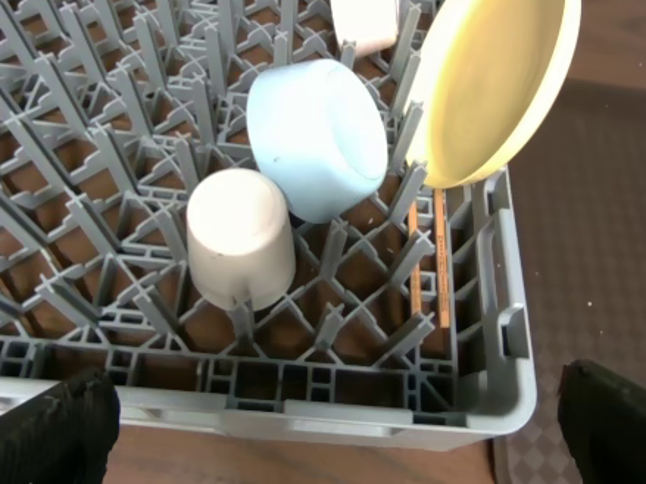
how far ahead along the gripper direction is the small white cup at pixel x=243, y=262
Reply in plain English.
Projected onto the approach axis, the distance from the fingertips to the small white cup at pixel x=243, y=262 comes to 16.4cm.
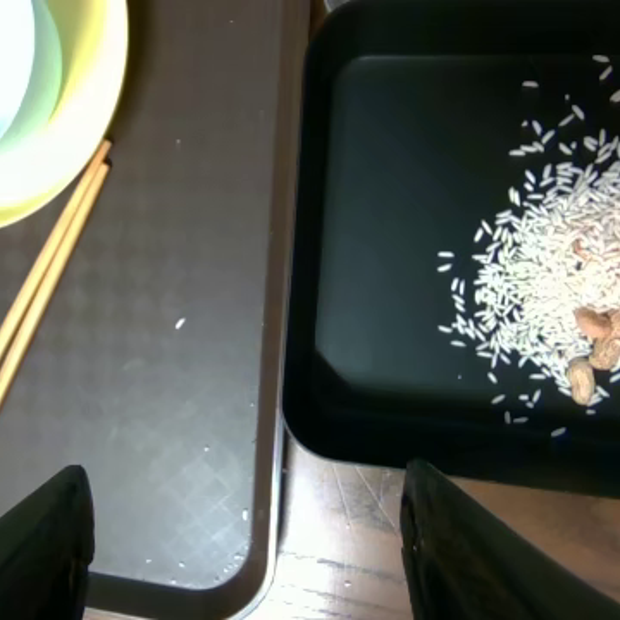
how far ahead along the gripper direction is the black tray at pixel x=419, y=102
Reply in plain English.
Projected onto the approach axis, the distance from the fingertips to the black tray at pixel x=419, y=102 comes to 19.2cm.
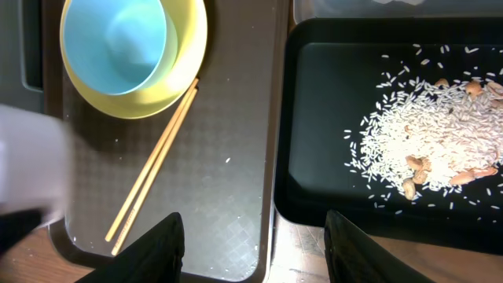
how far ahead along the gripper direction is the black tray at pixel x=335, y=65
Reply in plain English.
Projected onto the approach axis, the distance from the fingertips to the black tray at pixel x=335, y=65 comes to 19.2cm.
